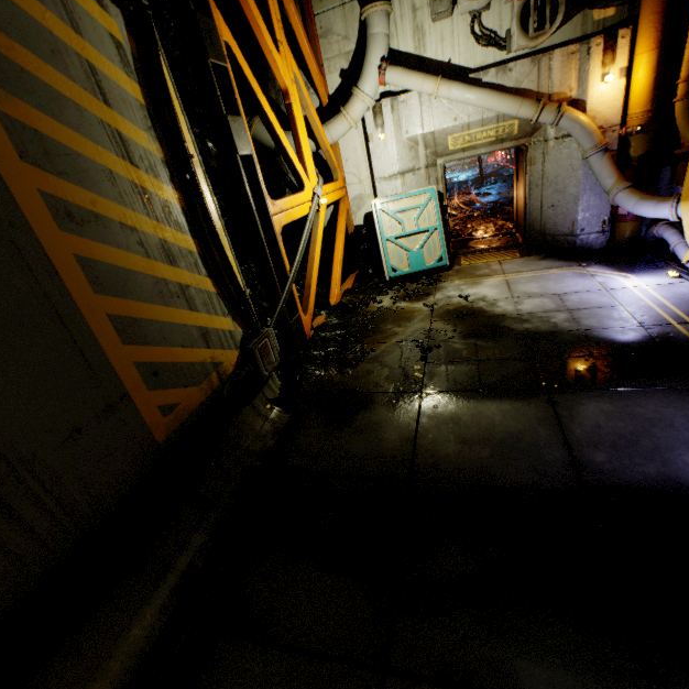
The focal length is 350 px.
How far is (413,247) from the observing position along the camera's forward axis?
348 inches

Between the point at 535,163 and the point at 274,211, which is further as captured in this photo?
the point at 535,163

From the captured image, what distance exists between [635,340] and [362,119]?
24.7 feet

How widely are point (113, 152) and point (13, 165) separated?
2.83 feet

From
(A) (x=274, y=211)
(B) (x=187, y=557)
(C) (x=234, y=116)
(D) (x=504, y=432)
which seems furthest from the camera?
(A) (x=274, y=211)

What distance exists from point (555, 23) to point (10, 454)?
9923mm

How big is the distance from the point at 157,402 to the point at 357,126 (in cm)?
782

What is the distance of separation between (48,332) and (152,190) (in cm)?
169

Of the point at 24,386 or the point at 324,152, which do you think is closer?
the point at 24,386

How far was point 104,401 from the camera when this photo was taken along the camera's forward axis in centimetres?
285

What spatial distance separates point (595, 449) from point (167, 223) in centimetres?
476

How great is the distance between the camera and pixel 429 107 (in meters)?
7.88

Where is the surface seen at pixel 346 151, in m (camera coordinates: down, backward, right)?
(-4.95, -9.02, 0.05)

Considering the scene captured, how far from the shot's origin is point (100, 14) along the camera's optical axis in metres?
3.02

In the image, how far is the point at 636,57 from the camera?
6.52 metres

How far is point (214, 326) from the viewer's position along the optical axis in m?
4.12

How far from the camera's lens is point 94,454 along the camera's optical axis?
2.75 meters

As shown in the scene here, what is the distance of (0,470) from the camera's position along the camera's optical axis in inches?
86.8

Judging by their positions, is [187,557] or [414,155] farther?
[414,155]

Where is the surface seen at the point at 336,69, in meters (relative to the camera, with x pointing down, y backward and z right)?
(-6.43, -8.25, -0.19)

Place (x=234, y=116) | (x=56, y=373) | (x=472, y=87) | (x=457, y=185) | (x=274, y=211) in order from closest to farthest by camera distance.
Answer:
(x=56, y=373) → (x=234, y=116) → (x=274, y=211) → (x=472, y=87) → (x=457, y=185)

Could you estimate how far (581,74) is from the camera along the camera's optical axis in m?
6.92

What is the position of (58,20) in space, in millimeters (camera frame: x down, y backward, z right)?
(-2468, -2697, -2172)
